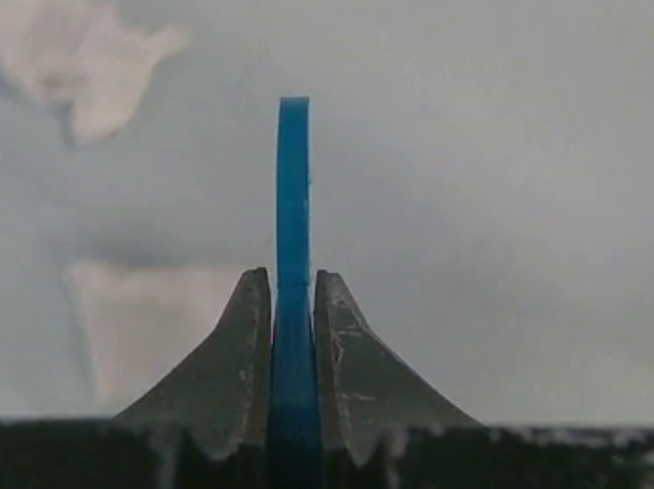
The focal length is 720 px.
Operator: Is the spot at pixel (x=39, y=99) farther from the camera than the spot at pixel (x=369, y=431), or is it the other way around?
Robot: the spot at pixel (x=39, y=99)
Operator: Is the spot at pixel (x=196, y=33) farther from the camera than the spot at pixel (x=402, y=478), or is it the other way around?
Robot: the spot at pixel (x=196, y=33)
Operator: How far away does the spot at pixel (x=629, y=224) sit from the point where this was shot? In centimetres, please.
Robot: 42.1 centimetres
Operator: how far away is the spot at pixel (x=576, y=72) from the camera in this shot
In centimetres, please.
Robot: 43.2 centimetres
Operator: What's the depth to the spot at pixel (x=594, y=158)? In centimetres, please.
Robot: 42.5 centimetres
